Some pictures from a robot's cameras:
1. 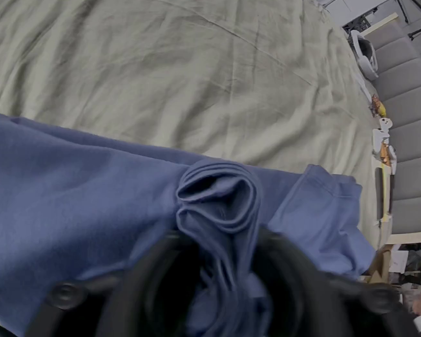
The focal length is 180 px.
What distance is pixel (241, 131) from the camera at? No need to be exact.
17 centimetres
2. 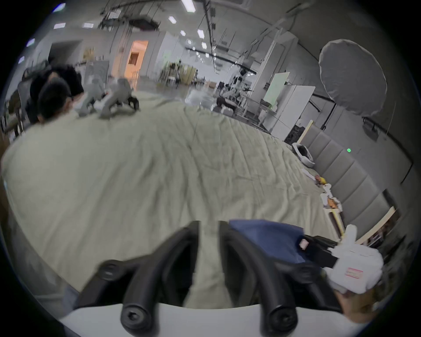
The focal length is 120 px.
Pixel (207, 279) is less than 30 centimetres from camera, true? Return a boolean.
true
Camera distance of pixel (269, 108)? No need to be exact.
324 centimetres
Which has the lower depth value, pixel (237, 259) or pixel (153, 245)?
pixel (237, 259)
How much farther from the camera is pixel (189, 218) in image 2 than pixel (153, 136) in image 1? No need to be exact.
9 centimetres
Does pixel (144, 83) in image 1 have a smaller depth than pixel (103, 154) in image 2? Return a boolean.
true
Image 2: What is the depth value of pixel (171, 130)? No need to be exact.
43 centimetres
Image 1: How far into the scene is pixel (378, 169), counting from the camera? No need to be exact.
40 centimetres
